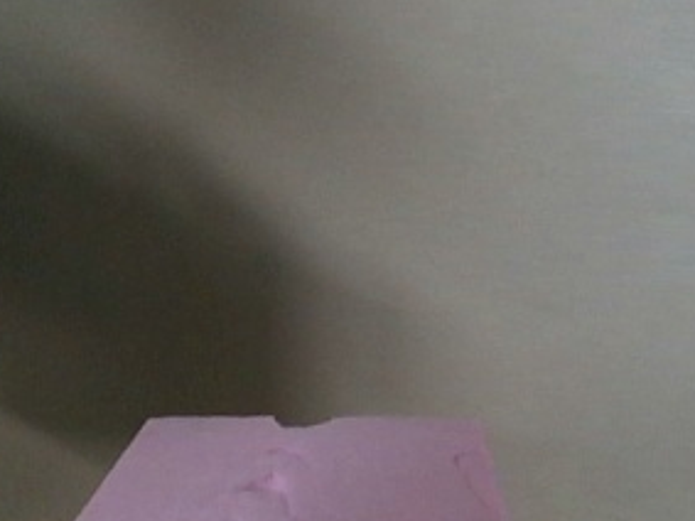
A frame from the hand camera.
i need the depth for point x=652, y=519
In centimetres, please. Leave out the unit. 25.0
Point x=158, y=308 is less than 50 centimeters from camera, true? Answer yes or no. yes
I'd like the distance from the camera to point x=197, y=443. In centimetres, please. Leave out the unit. 16.0
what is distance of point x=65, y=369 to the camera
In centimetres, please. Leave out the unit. 26.0
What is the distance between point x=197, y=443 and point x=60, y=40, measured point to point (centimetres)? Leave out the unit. 12.7
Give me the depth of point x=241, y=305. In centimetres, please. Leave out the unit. 25.0
